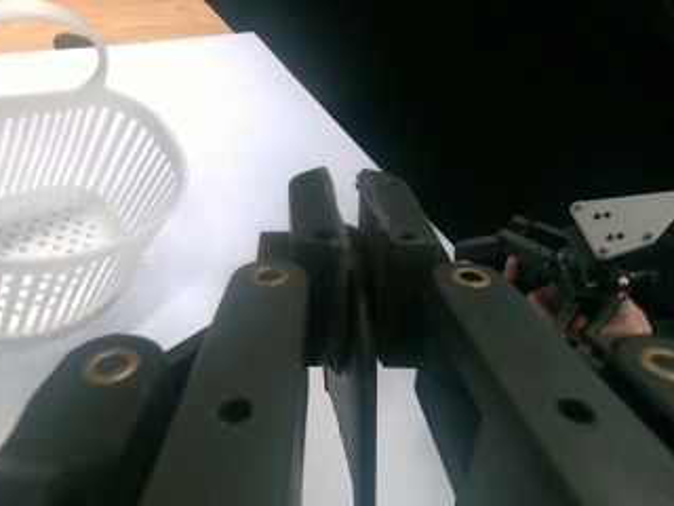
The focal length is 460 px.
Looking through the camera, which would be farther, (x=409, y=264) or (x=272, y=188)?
(x=272, y=188)

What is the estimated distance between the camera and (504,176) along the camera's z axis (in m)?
1.219

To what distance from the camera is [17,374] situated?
230mm

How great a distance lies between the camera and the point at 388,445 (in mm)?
361

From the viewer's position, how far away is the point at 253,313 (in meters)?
0.070

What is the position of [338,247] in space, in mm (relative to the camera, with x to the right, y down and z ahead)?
(0, -1, 86)

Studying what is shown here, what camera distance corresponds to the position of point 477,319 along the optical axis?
0.222ft

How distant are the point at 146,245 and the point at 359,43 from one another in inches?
42.04

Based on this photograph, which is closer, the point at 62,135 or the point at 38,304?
the point at 38,304

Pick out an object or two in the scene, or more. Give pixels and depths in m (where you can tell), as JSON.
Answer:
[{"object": "comb", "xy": [348, 393]}, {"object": "basket", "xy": [15, 211], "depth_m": 0.270}]

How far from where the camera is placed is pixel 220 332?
0.214 ft

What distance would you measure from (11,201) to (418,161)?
1112 mm

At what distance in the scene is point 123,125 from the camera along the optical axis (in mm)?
268

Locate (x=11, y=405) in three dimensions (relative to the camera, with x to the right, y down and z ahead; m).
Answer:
(-0.165, 0.078, 0.221)

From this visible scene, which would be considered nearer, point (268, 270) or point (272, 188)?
point (268, 270)

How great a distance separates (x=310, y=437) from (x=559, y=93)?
1052 millimetres

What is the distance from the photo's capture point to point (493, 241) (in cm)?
42.7

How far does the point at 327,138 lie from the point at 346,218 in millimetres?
128
